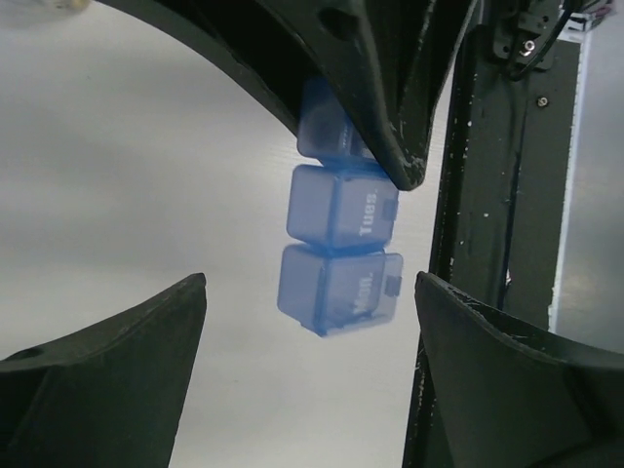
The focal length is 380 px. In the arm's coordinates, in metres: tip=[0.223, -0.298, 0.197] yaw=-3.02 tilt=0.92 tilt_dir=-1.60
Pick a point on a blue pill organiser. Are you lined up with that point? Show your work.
Blue pill organiser: at (336, 294)
Where the gripper would land, going straight down: (310, 282)
Error right in the image ~ 0.005 m
Error up in the image ~ -0.002 m
Image right, in the arm's axes = (cos(yaw), sin(yaw)) = (cos(-3.02), sin(-3.02)) = (-0.993, -0.121)
Image up, in the arm's axes = (-sin(yaw), cos(yaw)) = (0.121, -0.993)
Move = error right * image right + error up * image up = 0.005 * (-0.993, -0.121) + (-0.002) * (0.121, -0.993) = (-0.005, 0.001) m
Target = tip + move = (0.223, -0.298) + (-0.005, 0.001) = (0.218, -0.297) m
Distance to move = sqrt((-0.005)**2 + 0.001**2) = 0.005 m
Lined up (within 0.02 m)? 0.005 < 0.02, so yes
